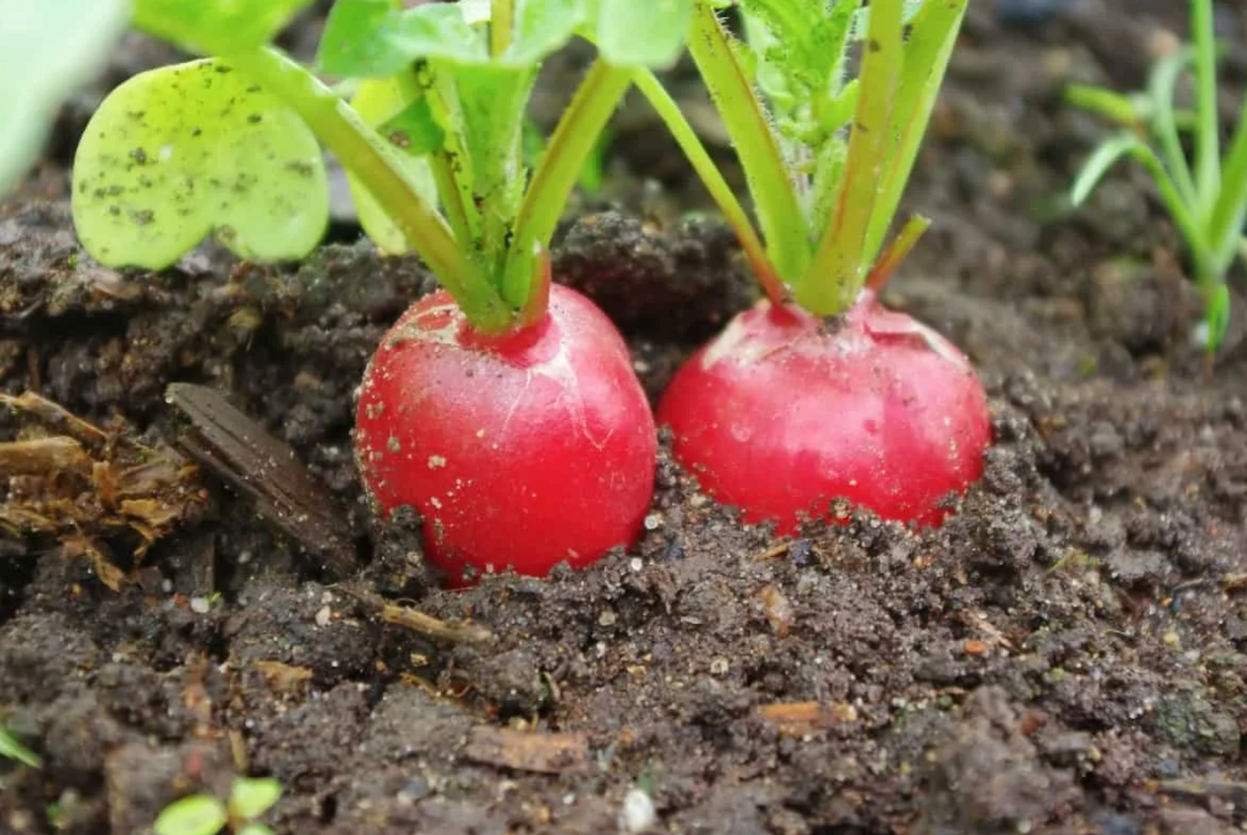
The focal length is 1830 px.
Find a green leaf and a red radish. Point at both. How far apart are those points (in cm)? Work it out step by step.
Green leaf: at (195, 171), depth ~ 16.9 cm
Red radish: at (828, 415), depth ~ 16.9 cm
Difference across the image ~ 6.3 cm
Depth difference = 16.9 - 16.9 = 0.0 cm
Distance = sqrt(difference across the image**2 + depth difference**2) = sqrt(6.3**2 + 0.0**2) = 6.3 cm
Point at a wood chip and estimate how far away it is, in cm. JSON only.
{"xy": [262, 474], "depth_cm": 17.1}
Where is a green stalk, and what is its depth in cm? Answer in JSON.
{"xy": [377, 179], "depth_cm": 15.3}
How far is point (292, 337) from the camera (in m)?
0.18
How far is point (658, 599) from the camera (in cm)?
16.3
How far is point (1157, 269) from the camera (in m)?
0.23
